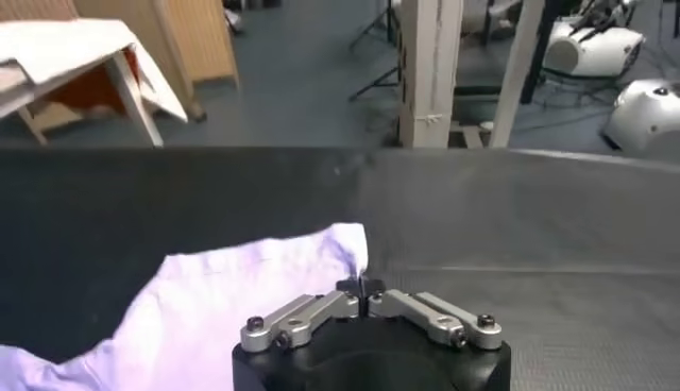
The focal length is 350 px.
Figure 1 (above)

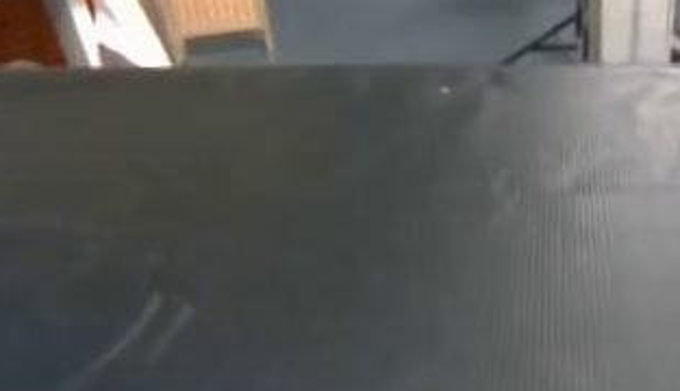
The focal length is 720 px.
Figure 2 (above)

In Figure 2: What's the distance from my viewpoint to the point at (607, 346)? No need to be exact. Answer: 323 mm
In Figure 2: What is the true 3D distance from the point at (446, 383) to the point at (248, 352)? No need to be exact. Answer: 110 mm
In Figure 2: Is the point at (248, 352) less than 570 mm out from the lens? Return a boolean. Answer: true
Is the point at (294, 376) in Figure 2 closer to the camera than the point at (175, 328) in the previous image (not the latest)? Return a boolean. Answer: false
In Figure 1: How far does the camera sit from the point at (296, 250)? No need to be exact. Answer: 345 mm
